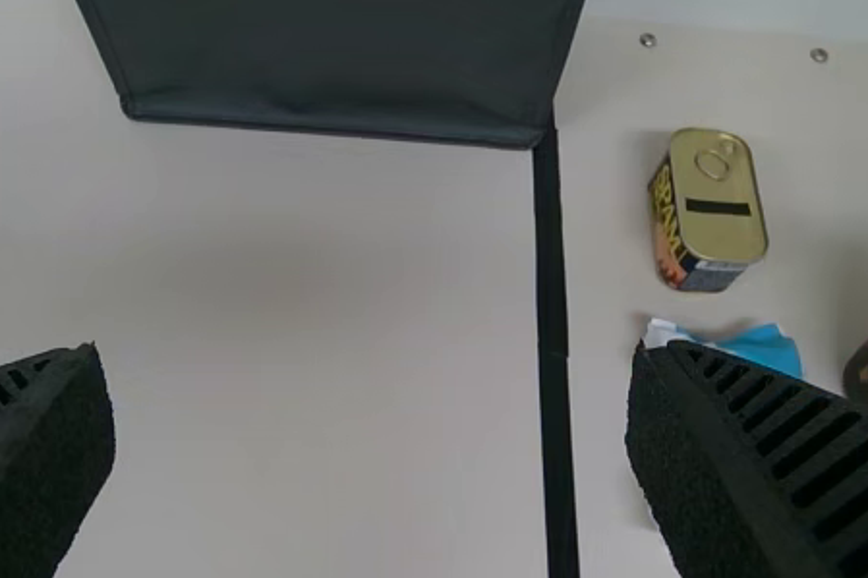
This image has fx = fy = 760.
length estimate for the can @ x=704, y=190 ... 4 in.
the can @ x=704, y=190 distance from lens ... 19 in.
